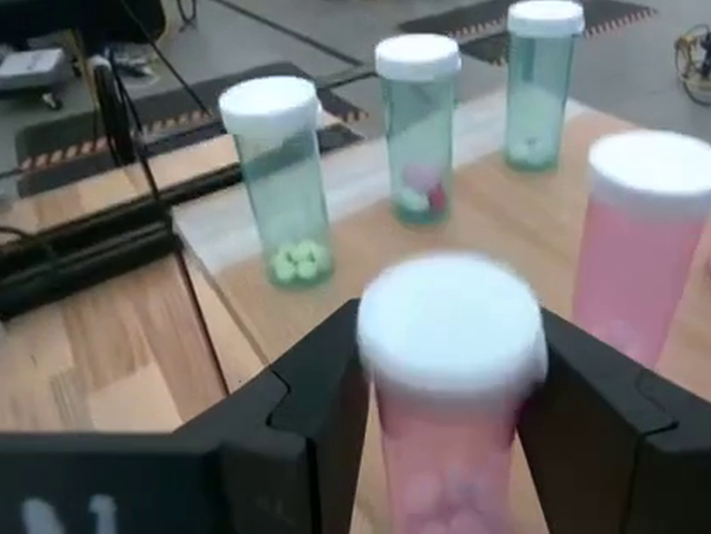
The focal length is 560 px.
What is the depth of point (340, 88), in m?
2.806
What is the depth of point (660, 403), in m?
0.064
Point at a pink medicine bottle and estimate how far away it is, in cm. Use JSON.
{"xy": [450, 429], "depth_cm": 8.2}
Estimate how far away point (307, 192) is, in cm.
16.4
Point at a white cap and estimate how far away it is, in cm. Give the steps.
Pixel: (450, 336)
Endpoints: (358, 329), (541, 329)
Apparent size = 541 - 358 = 183 px
True size ≈ 2.8 cm
Distance from the camera = focal length · true size / apparent size = 560 · 2.8 / 183 = 8.6 cm
